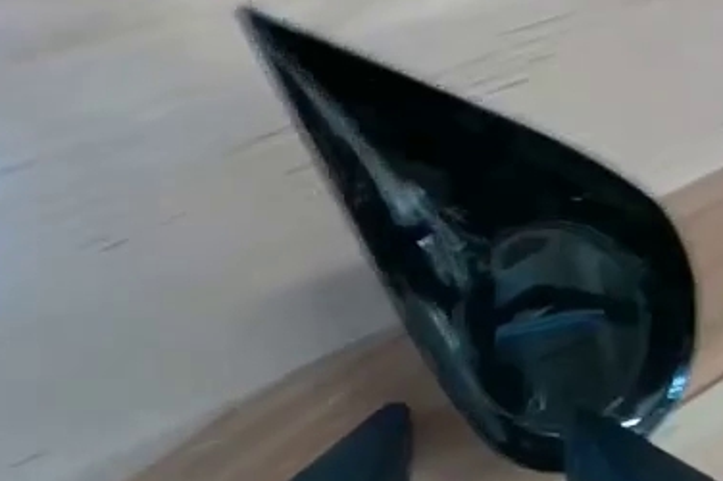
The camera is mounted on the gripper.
[request] aim check on the black teardrop mini plate seen at 475,251, tolerance 0.63 in
Reply YES or NO.
[reply] NO
